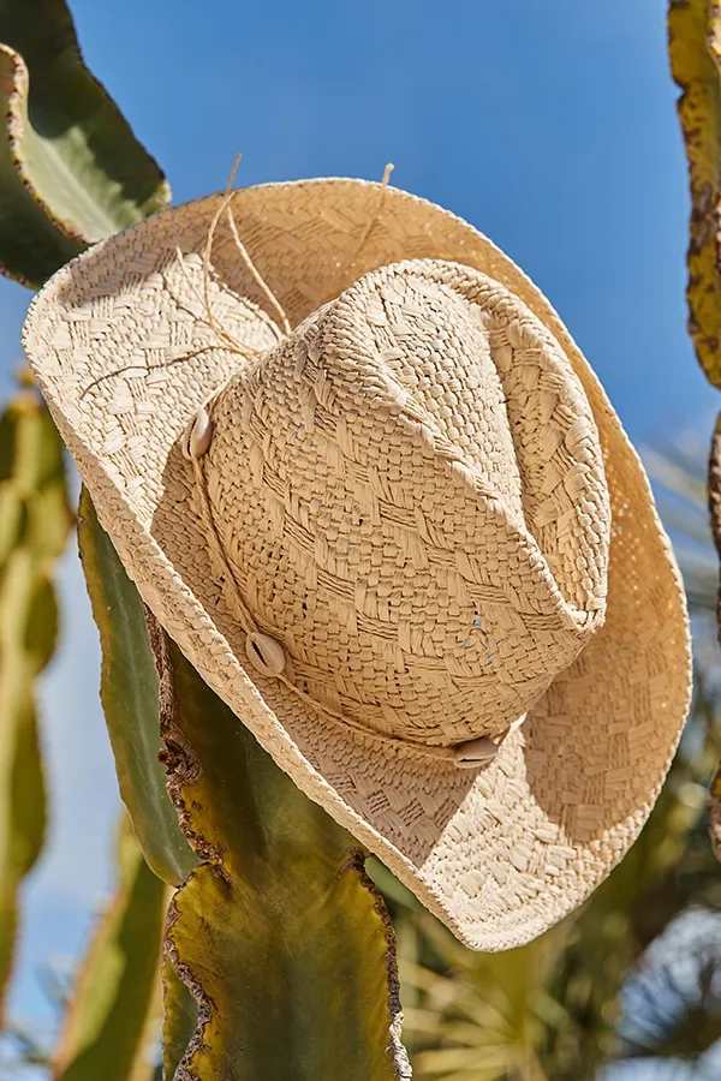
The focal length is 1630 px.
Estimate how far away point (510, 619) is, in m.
0.642
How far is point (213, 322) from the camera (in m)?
0.715
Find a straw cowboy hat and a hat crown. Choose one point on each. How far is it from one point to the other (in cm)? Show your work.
Straw cowboy hat: pixel (385, 529), depth ≈ 62.8 cm
Hat crown: pixel (415, 502), depth ≈ 62.3 cm
Offset in the image plane ≈ 1.5 cm
Depth offset = 62.8 - 62.3 = 0.5 cm
Straight-line distance = √(offset in the image plane² + depth offset²) = √(1.5² + 0.5²) = 1.6 cm
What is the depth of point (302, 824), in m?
0.671
